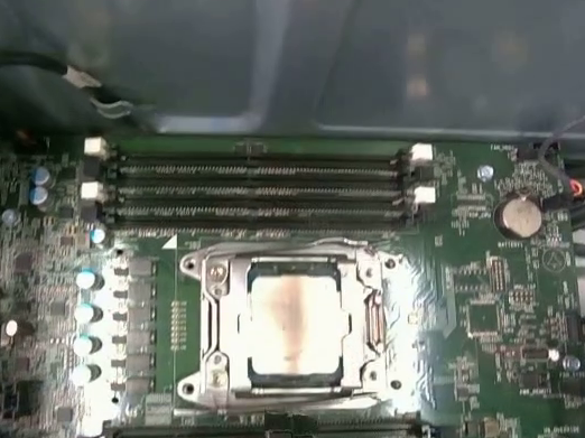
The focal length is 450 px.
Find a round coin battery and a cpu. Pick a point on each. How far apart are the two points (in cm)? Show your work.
Round coin battery: at (519, 214), depth: about 21.7 cm
Cpu: at (293, 332), depth: about 19.9 cm
Difference in the image plane: about 12.6 cm
Depth difference = 21.7 - 19.9 = 1.8 cm
Straight-line distance = sqrt(difference in the image plane^2 + depth difference^2) = sqrt(12.6^2 + 1.8^2) = 12.7 cm
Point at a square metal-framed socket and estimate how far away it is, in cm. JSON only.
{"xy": [210, 338], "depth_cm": 20.0}
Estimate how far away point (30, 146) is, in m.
0.208
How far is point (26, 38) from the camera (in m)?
0.151
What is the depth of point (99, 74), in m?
0.173
